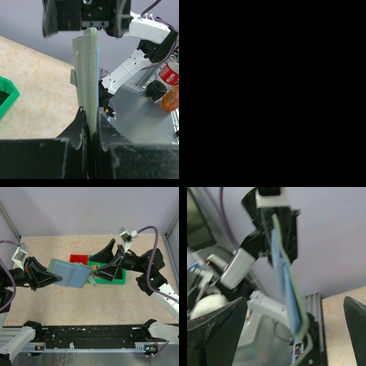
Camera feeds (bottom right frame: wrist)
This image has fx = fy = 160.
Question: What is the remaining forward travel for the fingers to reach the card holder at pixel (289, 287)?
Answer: 3.3 cm

